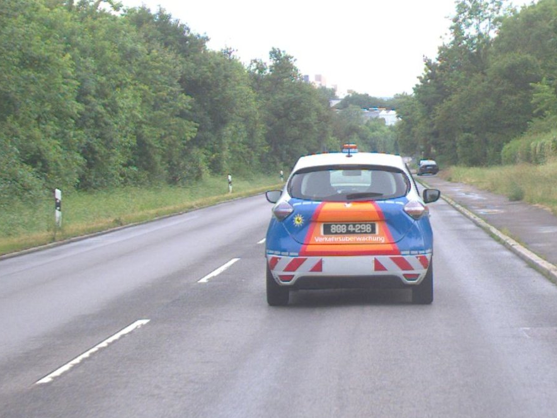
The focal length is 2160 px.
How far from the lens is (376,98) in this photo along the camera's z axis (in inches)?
816

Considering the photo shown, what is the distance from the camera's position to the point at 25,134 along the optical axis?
190 ft

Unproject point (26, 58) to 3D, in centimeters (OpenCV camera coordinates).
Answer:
(-692, -409, 5943)

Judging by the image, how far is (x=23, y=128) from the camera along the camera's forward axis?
188 feet

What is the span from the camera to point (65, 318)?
2103 cm

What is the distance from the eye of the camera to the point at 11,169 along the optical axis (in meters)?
58.2

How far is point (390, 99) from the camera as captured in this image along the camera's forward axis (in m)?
20.7

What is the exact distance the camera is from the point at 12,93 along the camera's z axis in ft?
189

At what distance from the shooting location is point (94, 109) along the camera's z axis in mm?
76622

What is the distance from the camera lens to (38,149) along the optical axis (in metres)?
68.4
